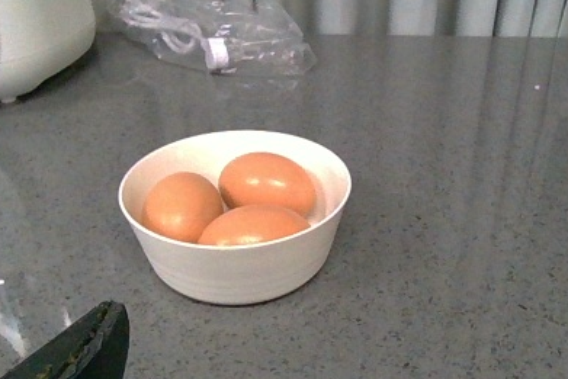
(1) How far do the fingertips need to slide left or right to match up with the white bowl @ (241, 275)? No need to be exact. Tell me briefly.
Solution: It's 4 centimetres left.
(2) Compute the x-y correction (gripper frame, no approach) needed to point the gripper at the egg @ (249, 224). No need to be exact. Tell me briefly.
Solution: It's 4 centimetres left and 8 centimetres down.
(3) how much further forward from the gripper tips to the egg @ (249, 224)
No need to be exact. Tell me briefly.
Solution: About 15 centimetres, forward only.
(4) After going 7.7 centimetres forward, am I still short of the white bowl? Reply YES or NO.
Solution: YES.
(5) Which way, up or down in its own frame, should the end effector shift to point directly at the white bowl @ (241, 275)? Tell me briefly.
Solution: Shift down.
